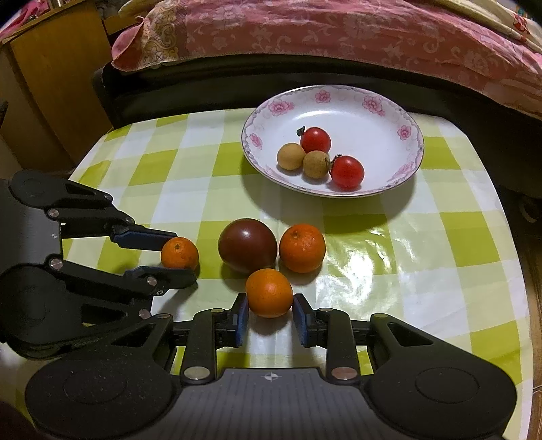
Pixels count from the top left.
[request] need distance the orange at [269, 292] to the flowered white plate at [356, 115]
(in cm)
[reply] about 23.8 cm
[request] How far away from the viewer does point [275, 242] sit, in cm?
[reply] about 17.9 cm
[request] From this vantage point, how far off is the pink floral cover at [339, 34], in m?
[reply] about 0.215 m
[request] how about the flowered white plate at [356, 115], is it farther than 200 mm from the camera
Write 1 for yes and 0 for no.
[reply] 1
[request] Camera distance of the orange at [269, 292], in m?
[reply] about 0.136 m
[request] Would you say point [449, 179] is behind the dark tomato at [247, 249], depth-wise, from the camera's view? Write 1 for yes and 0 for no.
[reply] 1
